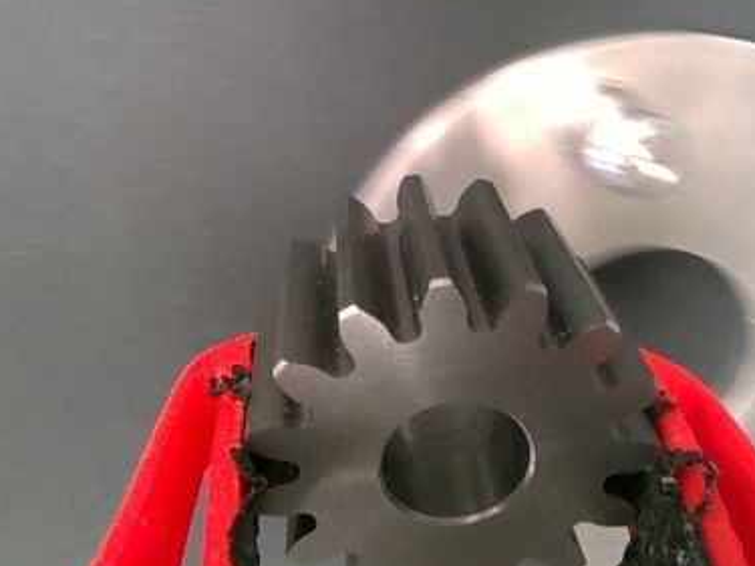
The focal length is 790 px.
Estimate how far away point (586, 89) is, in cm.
15.4
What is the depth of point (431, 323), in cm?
7.2
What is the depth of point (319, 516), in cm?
8.0
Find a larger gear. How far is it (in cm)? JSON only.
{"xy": [449, 397], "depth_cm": 7.5}
